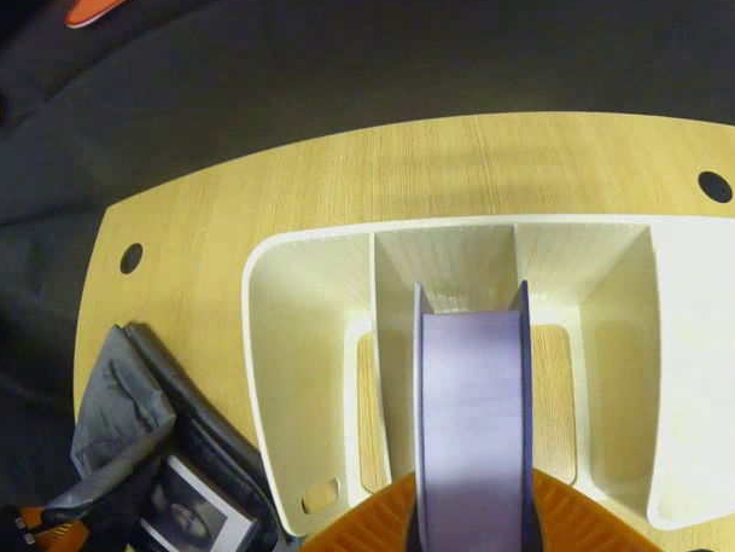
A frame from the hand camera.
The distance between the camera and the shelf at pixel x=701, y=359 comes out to 153 mm.
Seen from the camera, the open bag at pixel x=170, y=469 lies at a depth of 362 mm.
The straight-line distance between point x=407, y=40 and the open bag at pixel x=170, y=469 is 563 mm.
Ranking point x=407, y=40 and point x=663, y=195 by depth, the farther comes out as point x=663, y=195.
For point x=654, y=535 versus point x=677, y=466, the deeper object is point x=654, y=535.
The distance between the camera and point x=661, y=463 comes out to 145 mm.
